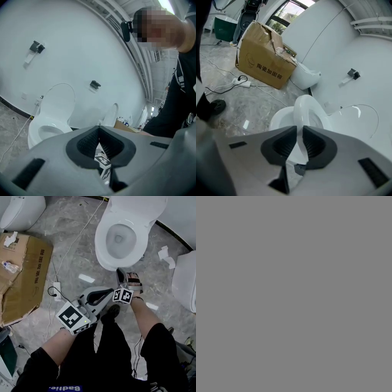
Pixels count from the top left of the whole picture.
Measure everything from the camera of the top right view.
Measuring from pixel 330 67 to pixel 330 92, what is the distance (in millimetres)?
814

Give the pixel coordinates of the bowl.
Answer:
[279, 118]

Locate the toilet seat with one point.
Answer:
(300, 111)

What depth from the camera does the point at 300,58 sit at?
147.6cm

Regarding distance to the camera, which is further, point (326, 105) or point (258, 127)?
point (326, 105)

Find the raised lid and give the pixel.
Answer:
(358,122)

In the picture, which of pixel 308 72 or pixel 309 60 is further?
pixel 309 60

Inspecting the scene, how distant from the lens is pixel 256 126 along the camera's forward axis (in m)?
0.48

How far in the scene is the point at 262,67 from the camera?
65.0 centimetres

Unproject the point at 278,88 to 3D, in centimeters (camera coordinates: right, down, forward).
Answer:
(-25.2, -15.7, 91.8)

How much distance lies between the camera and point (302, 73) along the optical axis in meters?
1.16

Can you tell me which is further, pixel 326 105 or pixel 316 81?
pixel 316 81

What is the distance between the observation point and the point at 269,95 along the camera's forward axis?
77.6cm

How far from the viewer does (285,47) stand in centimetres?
91.3

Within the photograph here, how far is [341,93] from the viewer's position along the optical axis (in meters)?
0.78

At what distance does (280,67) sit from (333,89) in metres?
1.01

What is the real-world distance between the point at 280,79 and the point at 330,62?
5.099 ft

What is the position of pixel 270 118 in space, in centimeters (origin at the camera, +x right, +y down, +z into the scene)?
(-26.6, 22.6, 60.2)

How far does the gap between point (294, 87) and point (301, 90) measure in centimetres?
24.4

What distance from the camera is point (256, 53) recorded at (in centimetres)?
51.4
